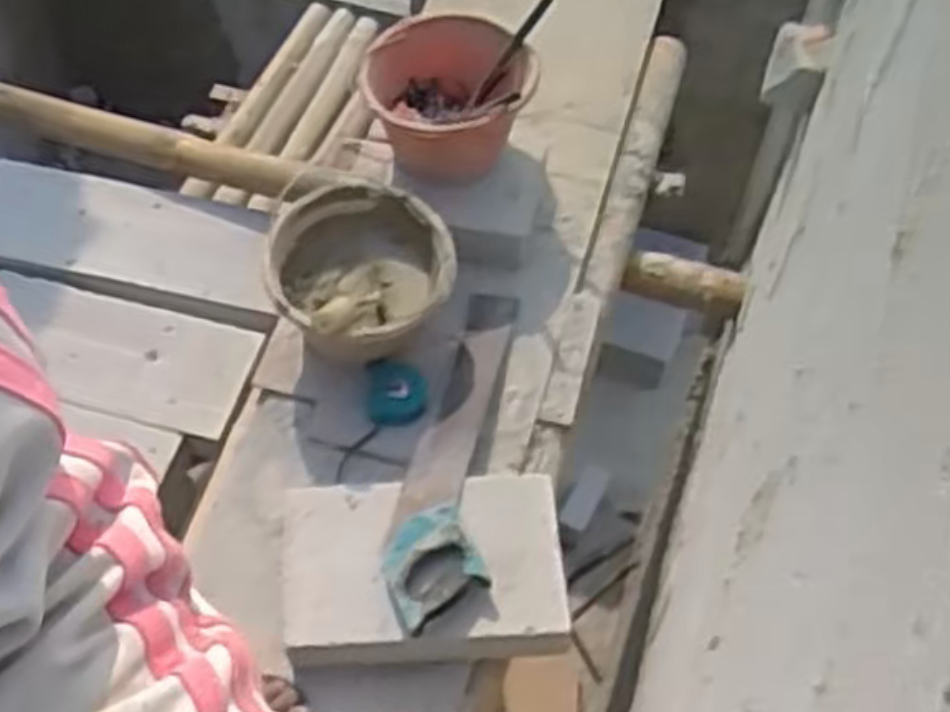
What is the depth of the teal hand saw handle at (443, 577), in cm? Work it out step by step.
Edges: (405, 518), (449, 610)
Actual span ~ 11.9 cm
Apparent span = sqrt((449 - 405)**2 + (610 - 518)**2) = 102 px
Focal length ~ 1170 px
Distance = focal length * actual span / apparent span = 1170 * 11.9 / 102 = 136.5 cm
